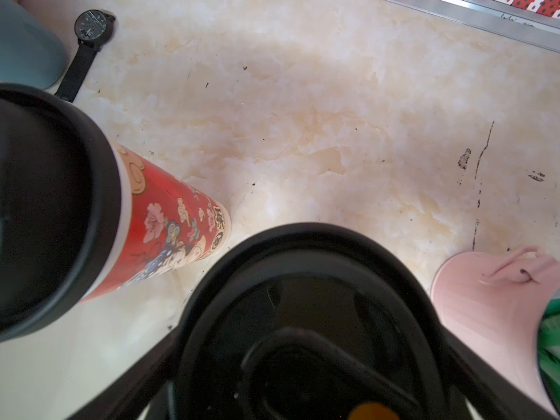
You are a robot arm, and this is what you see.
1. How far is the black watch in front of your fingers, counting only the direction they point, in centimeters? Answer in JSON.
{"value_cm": 27.6}
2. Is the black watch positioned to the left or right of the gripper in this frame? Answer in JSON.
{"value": "left"}
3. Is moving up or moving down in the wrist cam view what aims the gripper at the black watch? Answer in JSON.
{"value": "up"}
